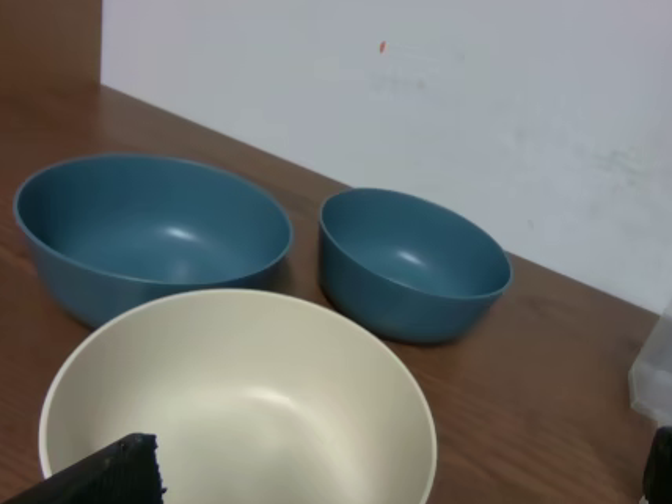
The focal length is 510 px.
The gap from the gripper tips to the dark blue bowl at (x=415, y=269) is around 40 centimeters.
